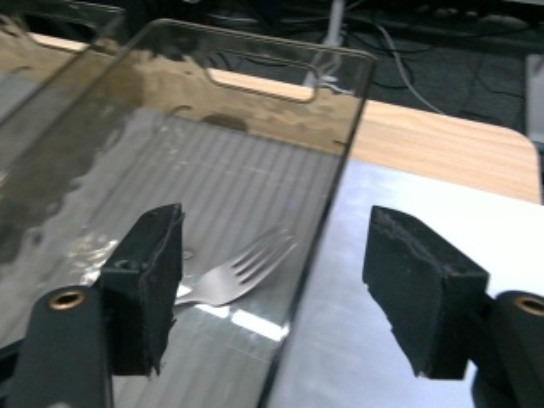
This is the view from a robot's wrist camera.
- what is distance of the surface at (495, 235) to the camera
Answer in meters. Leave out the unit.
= 0.237
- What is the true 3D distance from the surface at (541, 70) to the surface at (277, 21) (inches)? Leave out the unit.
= 37.1
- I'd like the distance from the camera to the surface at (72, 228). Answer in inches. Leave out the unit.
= 9.0
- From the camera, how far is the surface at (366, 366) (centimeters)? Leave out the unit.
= 18.9
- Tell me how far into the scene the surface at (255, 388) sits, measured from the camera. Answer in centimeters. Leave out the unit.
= 18.2
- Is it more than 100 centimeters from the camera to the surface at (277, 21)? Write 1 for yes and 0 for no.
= 1
